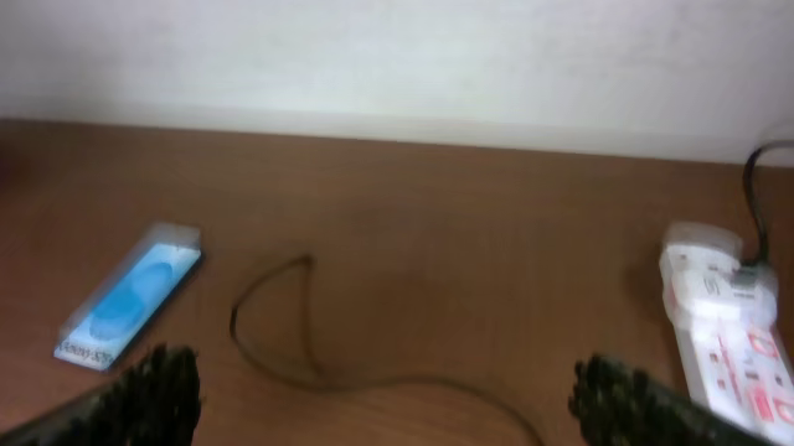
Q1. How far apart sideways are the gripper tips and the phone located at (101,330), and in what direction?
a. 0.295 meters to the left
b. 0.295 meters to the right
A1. a

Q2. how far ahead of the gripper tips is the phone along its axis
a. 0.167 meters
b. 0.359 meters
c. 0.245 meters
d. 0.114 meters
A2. c

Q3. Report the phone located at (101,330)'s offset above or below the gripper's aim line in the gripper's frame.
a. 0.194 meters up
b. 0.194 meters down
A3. b

